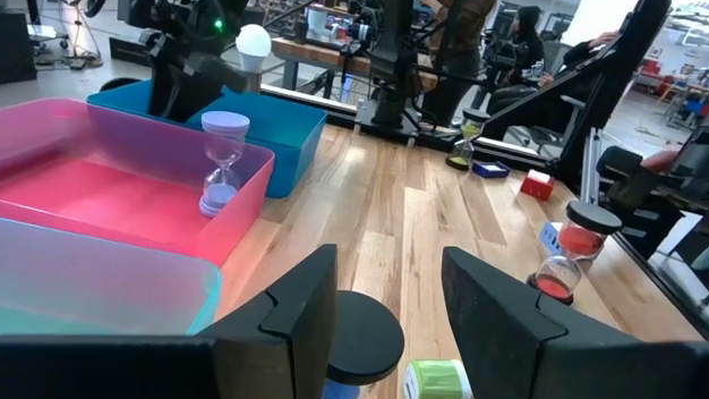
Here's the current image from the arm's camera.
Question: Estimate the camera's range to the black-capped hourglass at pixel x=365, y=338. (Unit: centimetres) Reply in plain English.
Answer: Measured from the camera, the black-capped hourglass at pixel x=365, y=338 is 15.5 cm away.

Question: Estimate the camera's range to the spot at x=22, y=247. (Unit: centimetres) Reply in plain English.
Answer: Measured from the camera, the spot at x=22, y=247 is 23.1 cm away.

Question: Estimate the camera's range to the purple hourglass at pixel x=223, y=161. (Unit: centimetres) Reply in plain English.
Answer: Measured from the camera, the purple hourglass at pixel x=223, y=161 is 36.8 cm away.

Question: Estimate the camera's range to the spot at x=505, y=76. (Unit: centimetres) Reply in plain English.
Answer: Measured from the camera, the spot at x=505, y=76 is 198.8 cm away.

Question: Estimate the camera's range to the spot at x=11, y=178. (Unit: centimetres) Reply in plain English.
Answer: Measured from the camera, the spot at x=11, y=178 is 36.3 cm away.

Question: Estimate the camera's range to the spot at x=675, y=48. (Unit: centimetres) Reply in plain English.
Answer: Measured from the camera, the spot at x=675, y=48 is 339.8 cm away.

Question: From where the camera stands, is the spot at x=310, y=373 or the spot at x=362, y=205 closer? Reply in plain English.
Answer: Of the spot at x=362, y=205 and the spot at x=310, y=373, the one nearer the lens is the spot at x=310, y=373.

